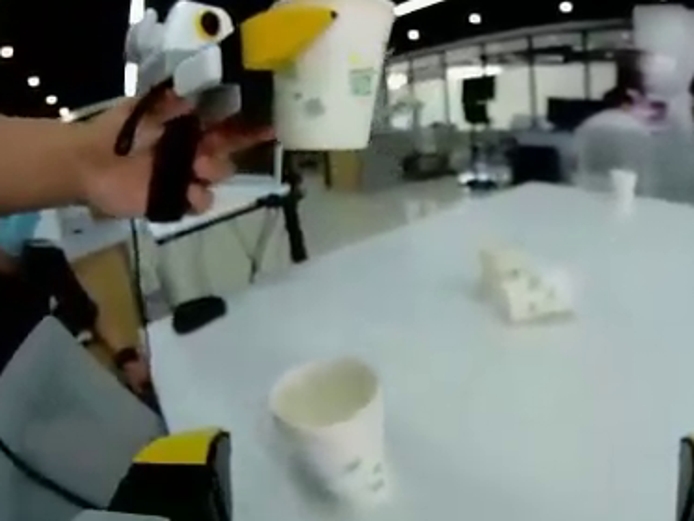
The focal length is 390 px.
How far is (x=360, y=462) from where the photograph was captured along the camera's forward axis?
0.747ft

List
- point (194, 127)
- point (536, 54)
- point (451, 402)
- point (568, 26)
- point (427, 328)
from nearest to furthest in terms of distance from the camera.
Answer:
point (194, 127)
point (451, 402)
point (427, 328)
point (568, 26)
point (536, 54)

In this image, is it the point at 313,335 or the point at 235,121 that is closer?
the point at 235,121

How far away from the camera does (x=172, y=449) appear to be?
3.68 inches

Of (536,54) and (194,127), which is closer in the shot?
(194,127)

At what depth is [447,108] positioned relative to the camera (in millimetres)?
5100

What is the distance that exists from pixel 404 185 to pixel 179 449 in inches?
209.69

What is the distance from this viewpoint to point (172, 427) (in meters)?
0.37

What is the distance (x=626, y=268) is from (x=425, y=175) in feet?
16.27

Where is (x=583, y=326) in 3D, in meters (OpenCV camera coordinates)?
(0.272, 0.079, 0.396)

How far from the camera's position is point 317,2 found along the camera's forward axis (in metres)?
0.16

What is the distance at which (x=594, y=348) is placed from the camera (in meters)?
0.35

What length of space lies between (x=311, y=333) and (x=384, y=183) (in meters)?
4.91

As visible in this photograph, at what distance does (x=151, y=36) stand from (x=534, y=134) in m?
4.77

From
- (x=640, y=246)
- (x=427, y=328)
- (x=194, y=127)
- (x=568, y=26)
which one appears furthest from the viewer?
(x=568, y=26)

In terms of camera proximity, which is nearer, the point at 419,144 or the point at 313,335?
the point at 313,335

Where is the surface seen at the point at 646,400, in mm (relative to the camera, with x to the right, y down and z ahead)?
(257, 129, 259)

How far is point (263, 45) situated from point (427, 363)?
1.114ft

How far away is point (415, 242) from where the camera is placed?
0.79m

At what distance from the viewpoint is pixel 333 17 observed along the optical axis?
6.37 inches

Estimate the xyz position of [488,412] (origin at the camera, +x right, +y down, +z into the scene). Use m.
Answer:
(0.119, 0.135, 0.312)

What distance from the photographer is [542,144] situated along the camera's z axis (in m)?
4.02

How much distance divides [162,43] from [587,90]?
542.9cm
